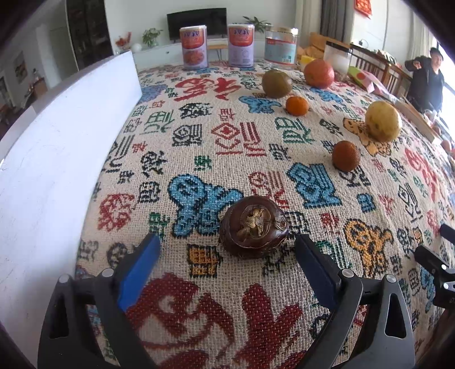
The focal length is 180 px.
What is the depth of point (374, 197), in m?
0.128
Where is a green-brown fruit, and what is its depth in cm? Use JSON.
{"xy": [277, 83], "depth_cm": 21.6}
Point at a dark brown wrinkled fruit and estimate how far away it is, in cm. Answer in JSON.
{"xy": [253, 228], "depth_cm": 9.6}
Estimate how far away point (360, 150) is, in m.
0.172
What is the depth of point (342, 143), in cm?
14.1
